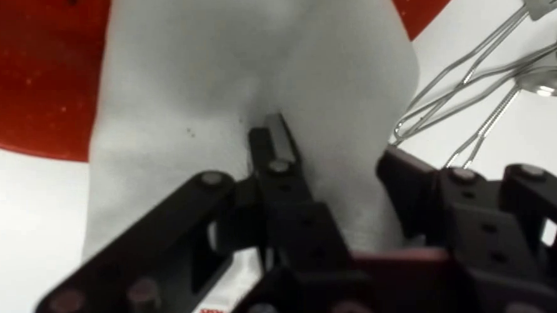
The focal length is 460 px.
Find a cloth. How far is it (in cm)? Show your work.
Location: (232, 14)
Edges: (102, 64), (416, 86)
Span in pixels = sqrt((416 - 102)**2 + (86 - 64)**2) = 315 px
Physical span ~ 10.5 cm
Depth = focal length * physical span / span in pixels = 460 * 10.5 / 315 = 15.3 cm
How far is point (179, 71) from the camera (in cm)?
15.9
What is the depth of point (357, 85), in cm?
14.1
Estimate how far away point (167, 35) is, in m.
0.157
